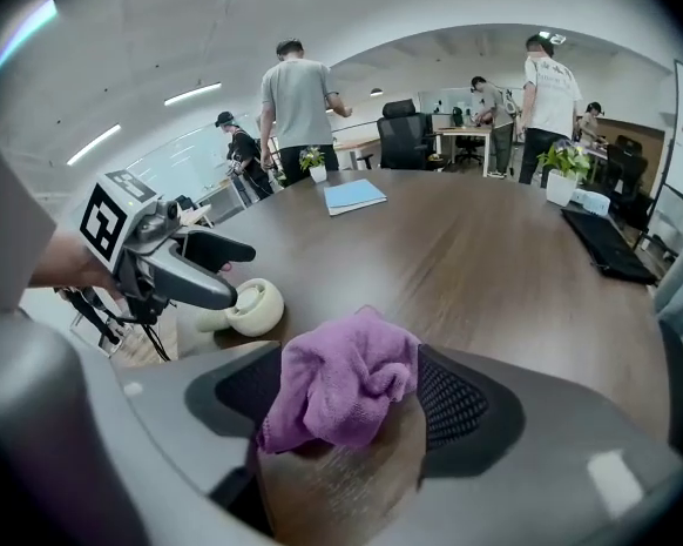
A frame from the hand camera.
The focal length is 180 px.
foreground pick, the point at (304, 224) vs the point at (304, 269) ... The point at (304, 269).
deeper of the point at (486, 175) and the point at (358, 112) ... The point at (358, 112).
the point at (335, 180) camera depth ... 68 centimeters.
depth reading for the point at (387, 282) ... 22 centimeters.
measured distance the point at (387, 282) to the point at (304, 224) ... 28 centimeters.
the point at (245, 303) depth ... 20 centimeters.
